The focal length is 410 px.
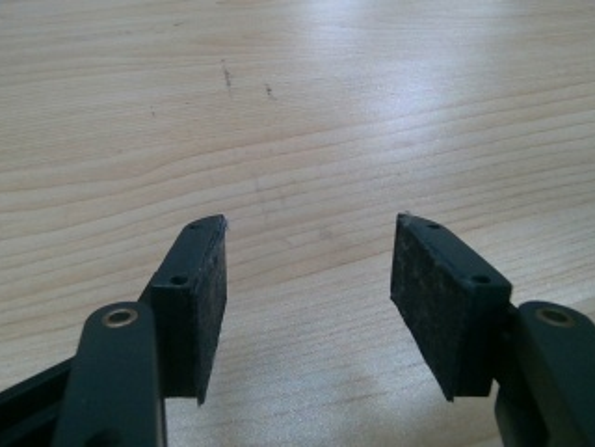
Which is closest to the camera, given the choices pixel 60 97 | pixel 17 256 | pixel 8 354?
pixel 8 354

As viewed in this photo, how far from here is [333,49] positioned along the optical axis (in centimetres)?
25.5

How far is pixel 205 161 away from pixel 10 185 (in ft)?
0.291

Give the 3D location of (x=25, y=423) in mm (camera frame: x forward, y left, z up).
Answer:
(57, 41, -30)

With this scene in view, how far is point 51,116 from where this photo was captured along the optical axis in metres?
0.203

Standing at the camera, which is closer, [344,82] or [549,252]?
[549,252]

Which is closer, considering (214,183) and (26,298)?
(26,298)

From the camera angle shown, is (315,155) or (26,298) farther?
(315,155)

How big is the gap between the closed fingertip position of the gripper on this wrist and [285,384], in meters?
0.050

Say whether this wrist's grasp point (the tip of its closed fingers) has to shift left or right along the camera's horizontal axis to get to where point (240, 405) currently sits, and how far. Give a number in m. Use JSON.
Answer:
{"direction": "left", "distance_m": 0.019}

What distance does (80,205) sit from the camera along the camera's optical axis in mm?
167

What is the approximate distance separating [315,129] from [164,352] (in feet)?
0.504

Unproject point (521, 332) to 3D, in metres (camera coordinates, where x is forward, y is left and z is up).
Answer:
(0.067, -0.036, -0.017)

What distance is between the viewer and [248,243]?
0.522 feet

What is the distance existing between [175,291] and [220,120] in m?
0.152

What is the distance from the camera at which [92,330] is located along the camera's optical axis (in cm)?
6.2

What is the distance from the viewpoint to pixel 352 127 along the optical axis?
206 millimetres

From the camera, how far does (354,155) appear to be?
19.3cm

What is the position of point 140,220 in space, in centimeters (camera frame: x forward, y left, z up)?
(16.3, 6.5, 0.1)

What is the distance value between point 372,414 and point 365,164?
0.109 m

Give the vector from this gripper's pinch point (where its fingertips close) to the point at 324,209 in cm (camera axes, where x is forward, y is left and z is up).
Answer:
(5.9, -0.9, 0.8)

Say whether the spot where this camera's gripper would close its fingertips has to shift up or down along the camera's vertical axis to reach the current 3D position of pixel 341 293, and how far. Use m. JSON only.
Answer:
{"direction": "down", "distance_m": 0.023}

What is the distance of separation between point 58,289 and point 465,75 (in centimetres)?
23.7

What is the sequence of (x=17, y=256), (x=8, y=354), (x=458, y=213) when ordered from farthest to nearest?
(x=458, y=213) > (x=17, y=256) > (x=8, y=354)

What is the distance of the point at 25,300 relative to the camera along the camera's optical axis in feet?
0.452

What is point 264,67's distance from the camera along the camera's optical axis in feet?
0.781
